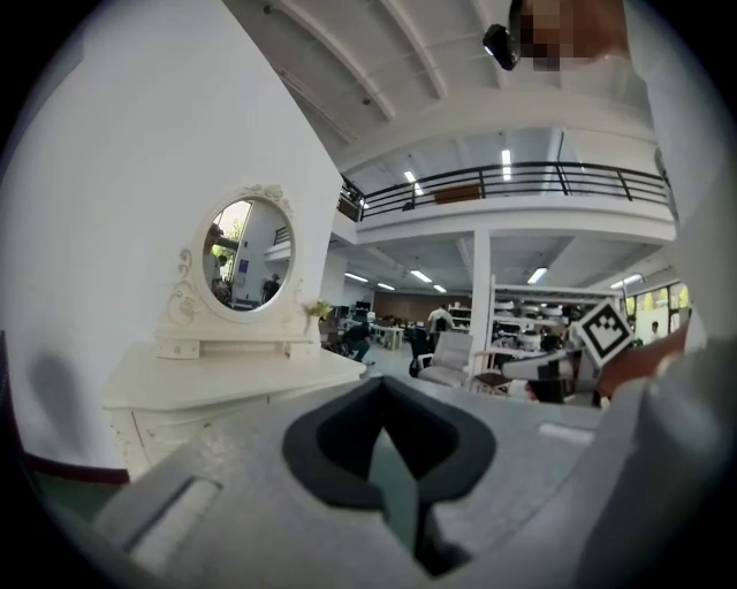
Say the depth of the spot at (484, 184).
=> roughly 2347 mm
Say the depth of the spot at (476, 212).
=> roughly 2215 mm
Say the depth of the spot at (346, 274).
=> roughly 5156 mm
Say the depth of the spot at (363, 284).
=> roughly 5812 mm
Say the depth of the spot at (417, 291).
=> roughly 5919 mm
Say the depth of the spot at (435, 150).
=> roughly 4184 mm
